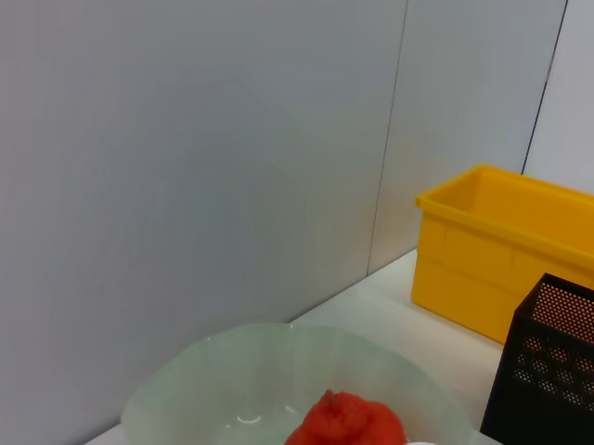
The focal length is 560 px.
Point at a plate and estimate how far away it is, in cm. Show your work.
Pixel: (213, 388)
Edge pixels: (145, 384), (436, 384)
Apparent size = 436 - 145 = 291 px
Actual size ~ 19.5 cm
Depth = focal length * actual size / apparent size = 560 * 19.5 / 291 = 37.5 cm
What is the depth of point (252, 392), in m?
0.422
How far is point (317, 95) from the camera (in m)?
0.454
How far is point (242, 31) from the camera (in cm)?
37.6
